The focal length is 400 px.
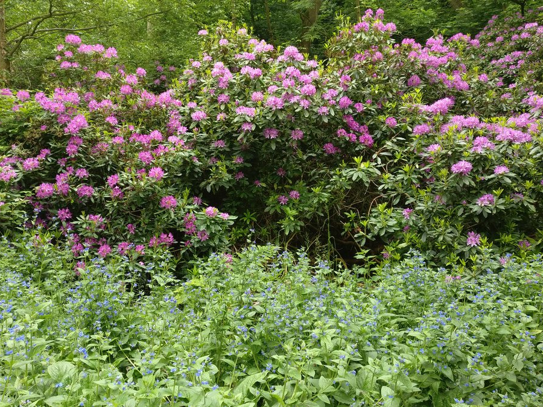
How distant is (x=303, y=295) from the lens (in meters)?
2.71

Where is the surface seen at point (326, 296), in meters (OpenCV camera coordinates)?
(0.36, 0.61, 2.60)

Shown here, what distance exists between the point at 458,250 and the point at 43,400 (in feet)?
11.0

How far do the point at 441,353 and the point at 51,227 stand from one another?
363 centimetres

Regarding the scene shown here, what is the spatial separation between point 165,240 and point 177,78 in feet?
10.0

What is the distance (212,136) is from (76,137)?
4.87 feet

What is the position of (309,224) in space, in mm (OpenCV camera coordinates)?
(442, 238, 4635)

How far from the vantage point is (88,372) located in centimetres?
186

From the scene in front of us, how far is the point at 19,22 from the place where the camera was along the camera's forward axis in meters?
7.80

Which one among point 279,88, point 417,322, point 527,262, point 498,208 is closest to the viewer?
point 417,322

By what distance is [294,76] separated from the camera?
4.62 meters

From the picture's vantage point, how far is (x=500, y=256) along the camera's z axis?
3.67m

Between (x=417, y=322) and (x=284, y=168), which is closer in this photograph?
(x=417, y=322)

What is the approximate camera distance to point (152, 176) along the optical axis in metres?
3.99

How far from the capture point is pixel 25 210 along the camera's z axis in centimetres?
406

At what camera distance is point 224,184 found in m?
4.39

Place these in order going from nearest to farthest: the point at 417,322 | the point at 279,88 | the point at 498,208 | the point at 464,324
the point at 464,324, the point at 417,322, the point at 498,208, the point at 279,88

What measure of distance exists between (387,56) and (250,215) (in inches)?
114

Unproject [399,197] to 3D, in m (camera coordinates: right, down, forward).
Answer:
(1.34, -0.06, 4.24)

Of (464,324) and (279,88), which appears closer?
(464,324)

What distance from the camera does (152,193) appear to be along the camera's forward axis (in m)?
4.06

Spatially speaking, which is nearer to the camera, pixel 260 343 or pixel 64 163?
pixel 260 343

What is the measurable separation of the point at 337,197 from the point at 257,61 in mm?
2117
